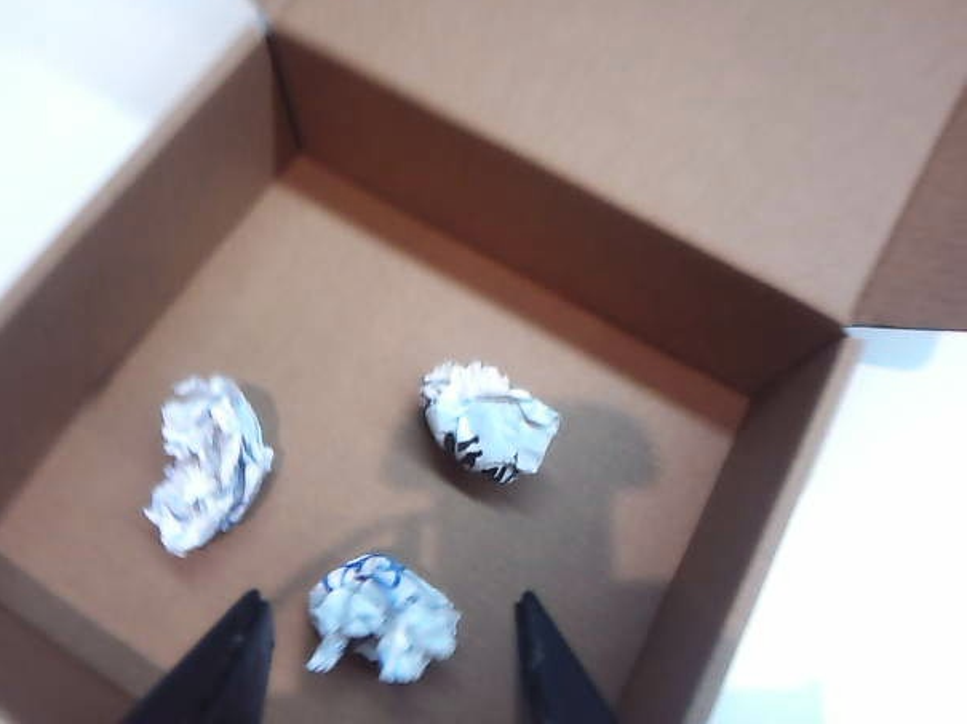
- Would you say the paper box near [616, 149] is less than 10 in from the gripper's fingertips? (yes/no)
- yes
